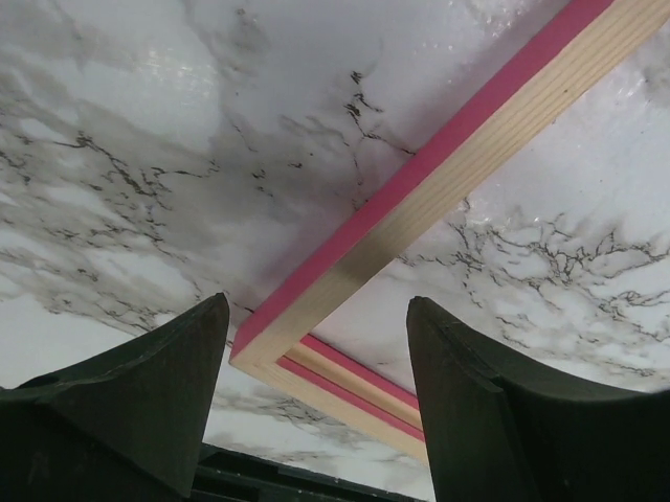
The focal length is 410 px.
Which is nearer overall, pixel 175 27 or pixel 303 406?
pixel 175 27

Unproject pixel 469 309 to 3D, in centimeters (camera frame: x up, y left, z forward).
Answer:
(-2.4, -5.9, 18.4)

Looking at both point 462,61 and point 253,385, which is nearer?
point 462,61

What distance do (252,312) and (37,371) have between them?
0.396 feet

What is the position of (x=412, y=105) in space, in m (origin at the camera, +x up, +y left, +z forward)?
(0.049, -0.024, 0.132)

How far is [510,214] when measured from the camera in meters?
0.16

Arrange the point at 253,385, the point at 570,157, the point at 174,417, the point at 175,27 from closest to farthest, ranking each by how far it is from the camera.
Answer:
the point at 174,417, the point at 175,27, the point at 570,157, the point at 253,385

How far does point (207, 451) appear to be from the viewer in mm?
253

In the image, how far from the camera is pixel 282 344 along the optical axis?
16.8cm

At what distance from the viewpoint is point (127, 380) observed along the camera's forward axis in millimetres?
77

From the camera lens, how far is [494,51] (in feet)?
0.40

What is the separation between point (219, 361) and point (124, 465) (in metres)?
0.06

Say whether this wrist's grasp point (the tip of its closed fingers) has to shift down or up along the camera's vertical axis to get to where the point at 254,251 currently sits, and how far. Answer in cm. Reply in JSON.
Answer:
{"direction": "up", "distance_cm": 2.1}

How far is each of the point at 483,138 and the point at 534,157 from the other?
34mm

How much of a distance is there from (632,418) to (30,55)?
0.542ft

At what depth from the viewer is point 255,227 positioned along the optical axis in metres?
0.16

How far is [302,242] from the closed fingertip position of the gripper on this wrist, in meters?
0.03

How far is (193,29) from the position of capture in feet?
0.39

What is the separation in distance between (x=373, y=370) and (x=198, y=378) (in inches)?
4.38

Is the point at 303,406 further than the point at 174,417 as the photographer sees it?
Yes

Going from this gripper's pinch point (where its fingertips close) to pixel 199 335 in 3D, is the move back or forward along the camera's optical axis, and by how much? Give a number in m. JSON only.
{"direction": "back", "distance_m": 0.033}

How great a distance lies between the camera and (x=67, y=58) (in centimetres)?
12.2

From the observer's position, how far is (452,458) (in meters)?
0.10

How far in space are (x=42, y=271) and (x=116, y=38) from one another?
0.10 metres

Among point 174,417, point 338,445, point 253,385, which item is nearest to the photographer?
point 174,417

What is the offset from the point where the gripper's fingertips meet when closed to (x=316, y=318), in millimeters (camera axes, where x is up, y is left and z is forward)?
(-6, 2, 11)

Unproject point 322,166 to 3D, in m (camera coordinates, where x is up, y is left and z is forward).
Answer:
(0.031, 0.005, 0.143)
